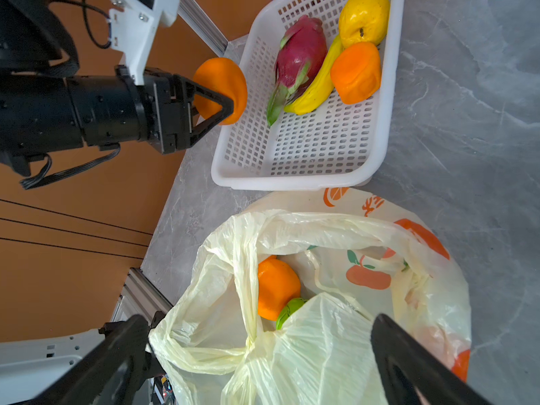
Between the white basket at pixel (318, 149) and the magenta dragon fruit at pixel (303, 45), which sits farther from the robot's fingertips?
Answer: magenta dragon fruit
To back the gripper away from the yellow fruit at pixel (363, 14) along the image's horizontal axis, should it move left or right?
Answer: left
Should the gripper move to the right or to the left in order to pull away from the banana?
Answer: left
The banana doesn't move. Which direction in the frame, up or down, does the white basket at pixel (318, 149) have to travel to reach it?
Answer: up
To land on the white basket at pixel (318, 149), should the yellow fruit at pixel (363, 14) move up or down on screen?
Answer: down
